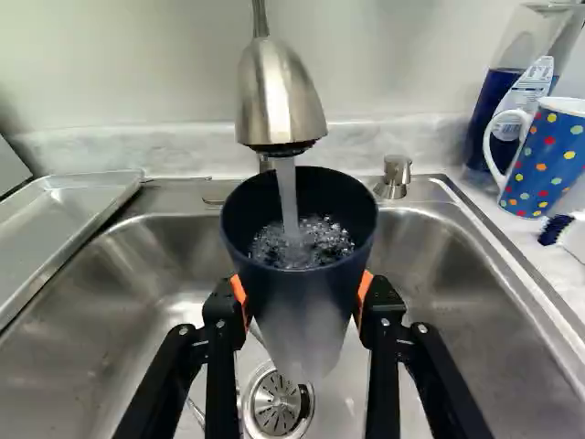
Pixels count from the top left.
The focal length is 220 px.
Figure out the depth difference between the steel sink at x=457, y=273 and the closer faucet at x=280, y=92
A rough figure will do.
approx. 8 inches

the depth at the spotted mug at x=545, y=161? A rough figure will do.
approx. 10 inches

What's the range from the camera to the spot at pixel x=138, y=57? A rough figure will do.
approx. 14 inches

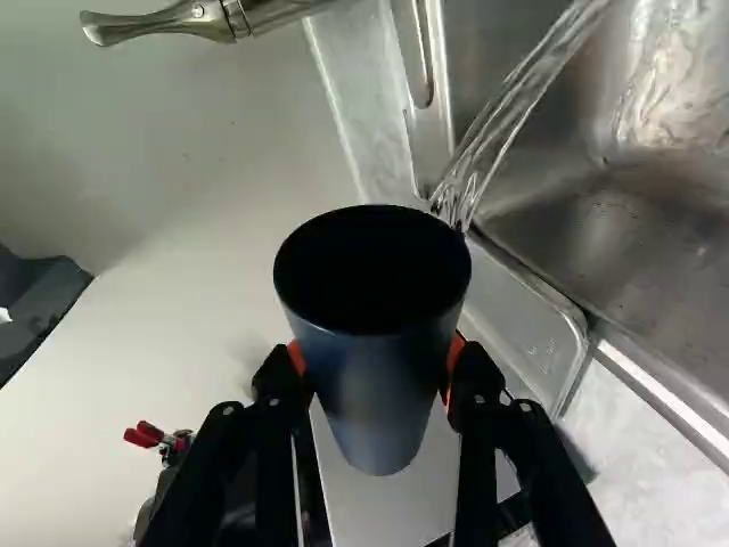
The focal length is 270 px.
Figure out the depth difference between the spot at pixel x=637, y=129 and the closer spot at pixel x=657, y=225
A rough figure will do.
approx. 2 inches

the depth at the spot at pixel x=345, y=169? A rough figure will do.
approx. 18 inches

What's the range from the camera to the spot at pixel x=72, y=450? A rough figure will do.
approx. 23 inches

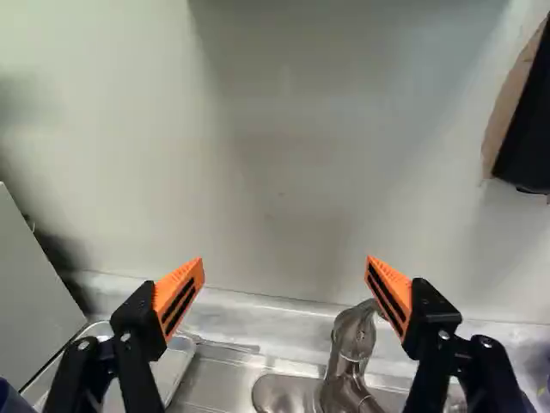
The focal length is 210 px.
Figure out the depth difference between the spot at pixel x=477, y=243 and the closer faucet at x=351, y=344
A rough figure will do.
approx. 2 inches

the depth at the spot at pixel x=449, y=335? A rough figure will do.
approx. 4 inches

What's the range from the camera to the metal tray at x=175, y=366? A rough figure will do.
approx. 14 inches

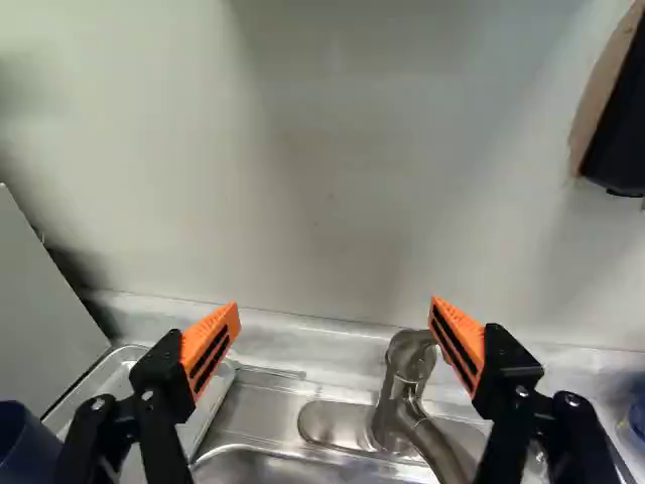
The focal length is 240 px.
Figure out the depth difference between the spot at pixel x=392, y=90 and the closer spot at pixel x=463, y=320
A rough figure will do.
approx. 3 inches

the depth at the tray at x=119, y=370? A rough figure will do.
approx. 17 inches

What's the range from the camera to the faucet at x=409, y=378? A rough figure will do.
approx. 10 inches

